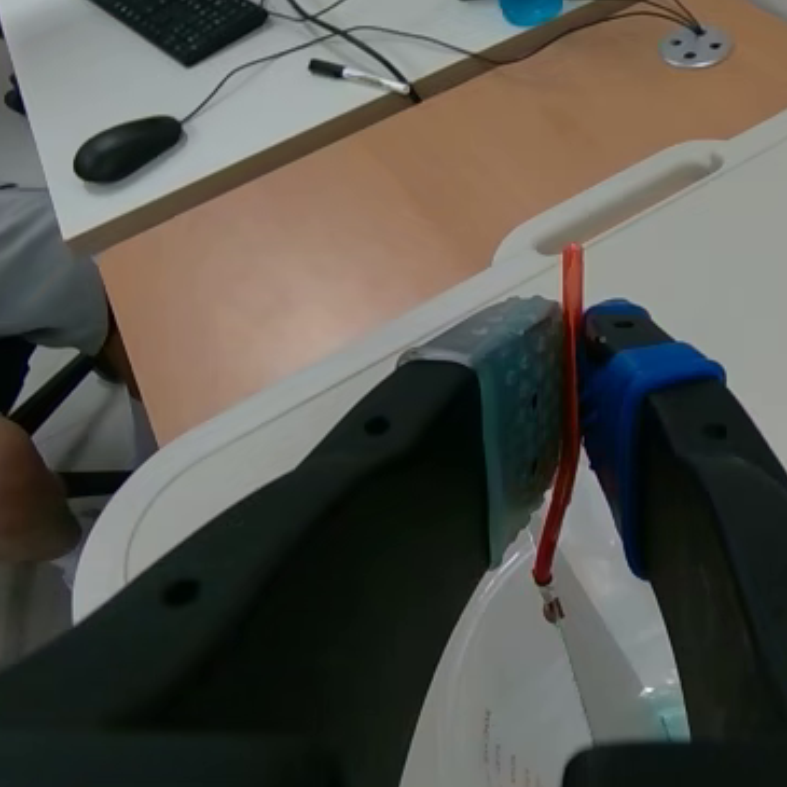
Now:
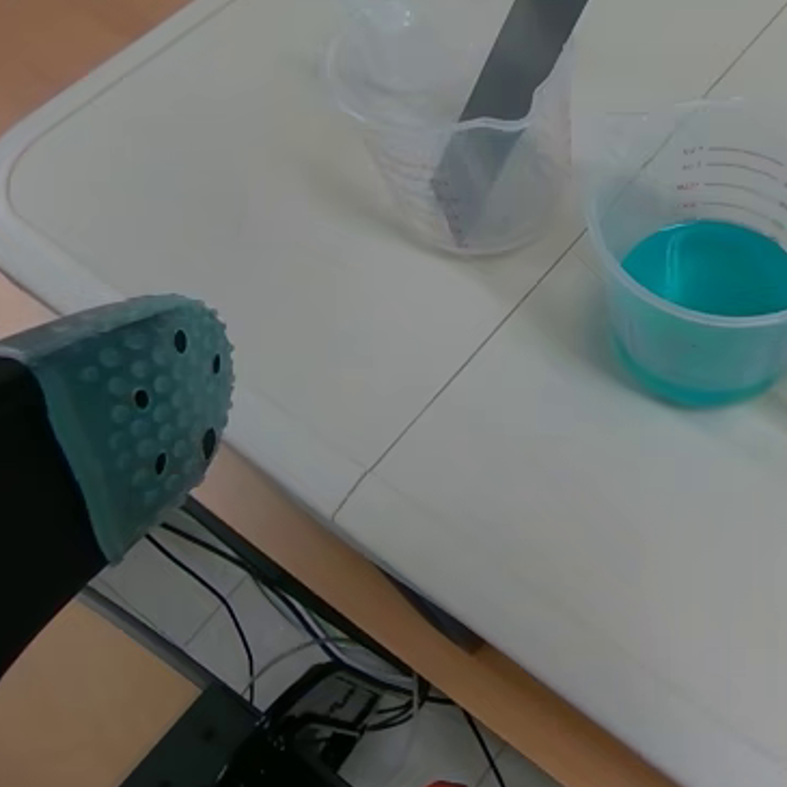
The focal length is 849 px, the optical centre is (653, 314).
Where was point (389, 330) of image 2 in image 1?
out of view
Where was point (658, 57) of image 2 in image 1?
out of view
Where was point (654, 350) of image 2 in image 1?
out of view
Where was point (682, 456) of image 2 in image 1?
out of view
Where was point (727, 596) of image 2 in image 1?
out of view
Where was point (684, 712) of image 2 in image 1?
out of view
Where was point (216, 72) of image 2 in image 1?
hidden
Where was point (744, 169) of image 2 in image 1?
out of view
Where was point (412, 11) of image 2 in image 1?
hidden
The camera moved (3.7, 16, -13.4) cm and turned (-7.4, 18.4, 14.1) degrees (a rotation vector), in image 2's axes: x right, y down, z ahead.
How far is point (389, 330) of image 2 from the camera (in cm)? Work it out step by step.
Same point in image 1: out of view, so can't triangulate
Depth ~ 35.7 cm
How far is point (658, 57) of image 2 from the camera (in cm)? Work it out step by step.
Same point in image 1: out of view, so can't triangulate
Depth ~ 45.0 cm
